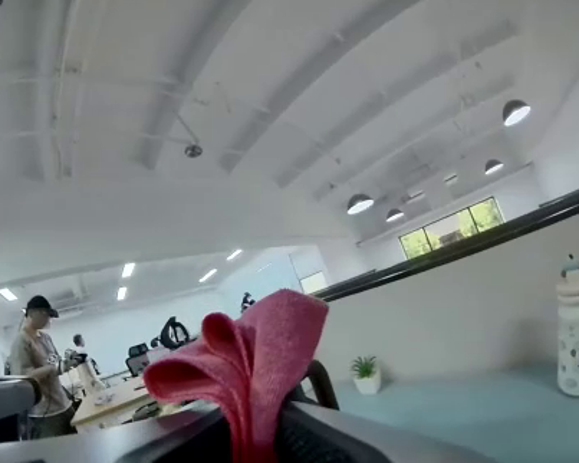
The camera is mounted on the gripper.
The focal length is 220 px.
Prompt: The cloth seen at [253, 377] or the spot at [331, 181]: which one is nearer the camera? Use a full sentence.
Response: Between the cloth seen at [253, 377] and the spot at [331, 181], the lens is nearest to the cloth seen at [253, 377].

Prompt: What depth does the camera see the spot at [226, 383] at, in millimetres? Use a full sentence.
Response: From the viewpoint of this photo, the spot at [226, 383] is 72 mm away.

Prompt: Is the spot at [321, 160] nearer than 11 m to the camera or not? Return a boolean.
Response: true

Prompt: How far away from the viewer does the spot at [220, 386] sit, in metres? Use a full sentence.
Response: The z-distance from the camera to the spot at [220, 386] is 0.072 m.

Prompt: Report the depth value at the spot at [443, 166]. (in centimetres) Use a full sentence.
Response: The estimated depth of the spot at [443, 166] from the camera is 494.5 cm.

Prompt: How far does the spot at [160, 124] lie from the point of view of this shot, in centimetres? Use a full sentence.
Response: The depth of the spot at [160, 124] is 244.6 cm.

